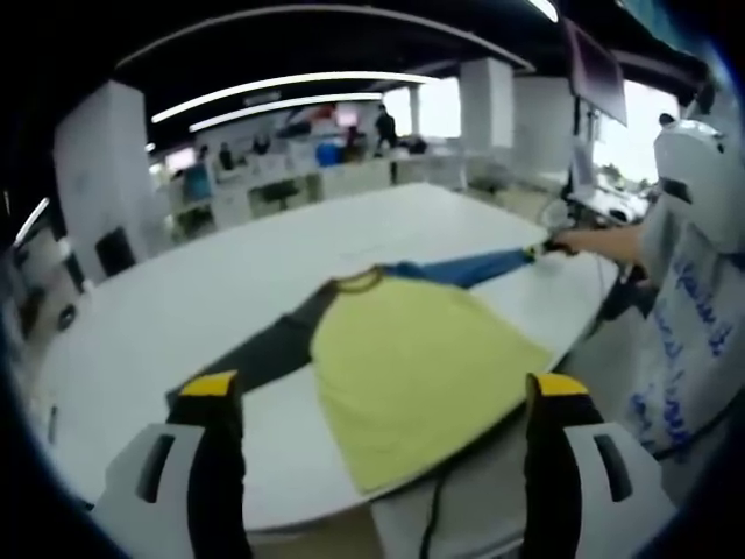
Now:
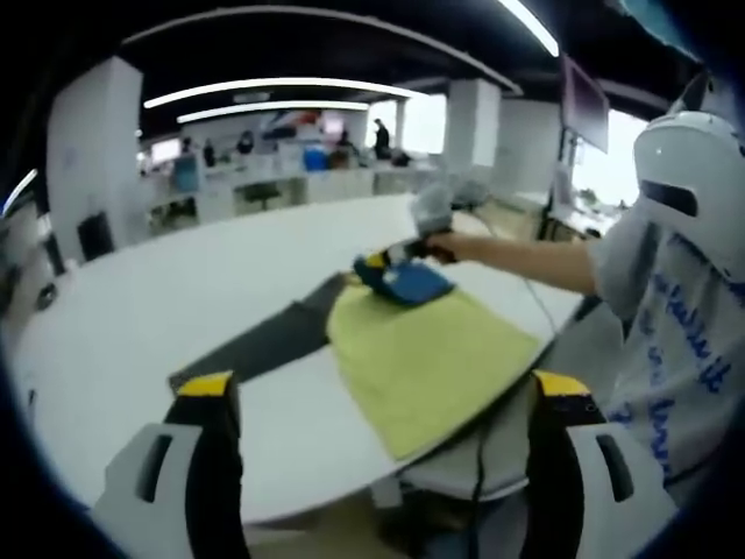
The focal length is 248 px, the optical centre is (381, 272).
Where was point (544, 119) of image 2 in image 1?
[560, 94]
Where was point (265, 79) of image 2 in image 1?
[272, 80]
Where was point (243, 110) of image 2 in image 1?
[255, 111]
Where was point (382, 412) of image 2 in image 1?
[357, 440]
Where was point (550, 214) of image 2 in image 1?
[570, 196]
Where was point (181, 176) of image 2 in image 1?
[194, 184]
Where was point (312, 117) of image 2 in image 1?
[327, 111]
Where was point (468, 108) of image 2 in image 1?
[481, 89]
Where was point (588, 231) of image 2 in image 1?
[612, 212]
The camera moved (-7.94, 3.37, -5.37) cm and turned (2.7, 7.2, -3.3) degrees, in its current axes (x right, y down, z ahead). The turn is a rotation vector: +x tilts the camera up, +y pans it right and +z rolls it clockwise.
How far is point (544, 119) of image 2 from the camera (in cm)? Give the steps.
Same point in image 1: (560, 94)
Lens distortion: too large to triangulate
Depth by eye ≈ 351.1 cm
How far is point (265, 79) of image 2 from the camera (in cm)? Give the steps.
Same point in image 1: (272, 80)
Lens distortion: too large to triangulate
Depth by eye ≈ 342.6 cm
